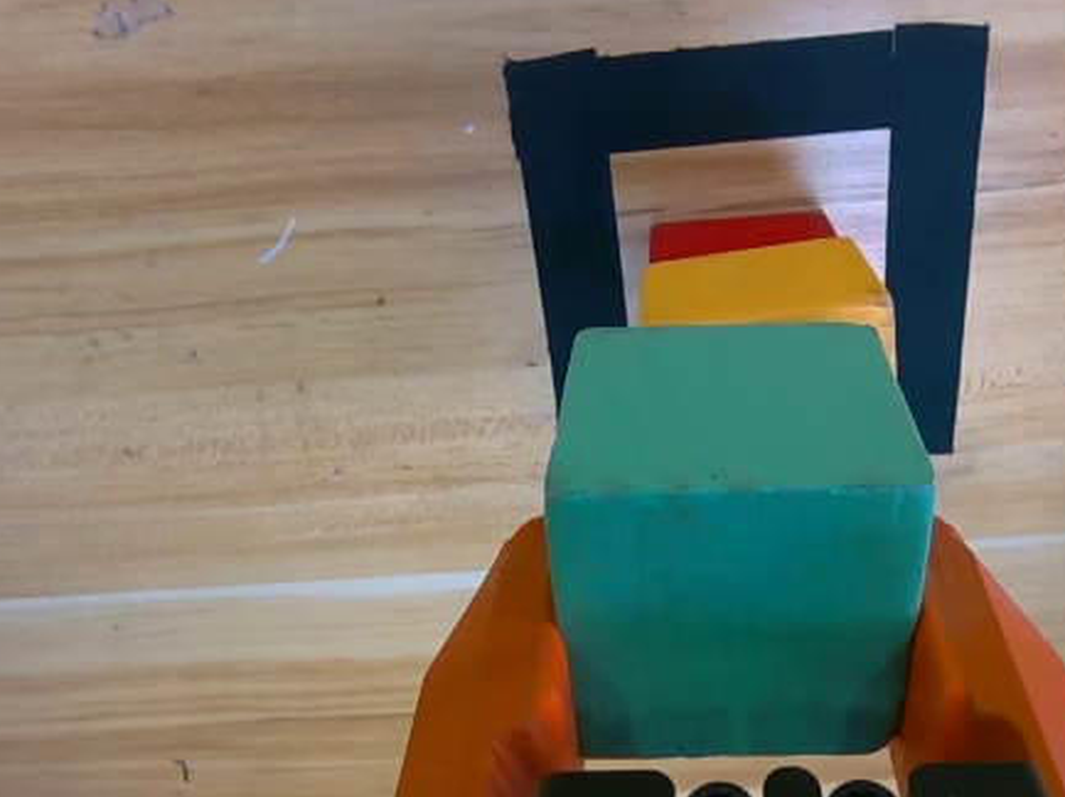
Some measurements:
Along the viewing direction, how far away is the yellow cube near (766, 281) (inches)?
6.5
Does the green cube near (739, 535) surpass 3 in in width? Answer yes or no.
No.
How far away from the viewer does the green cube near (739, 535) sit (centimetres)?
10.1
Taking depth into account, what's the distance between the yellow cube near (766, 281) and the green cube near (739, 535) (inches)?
3.0
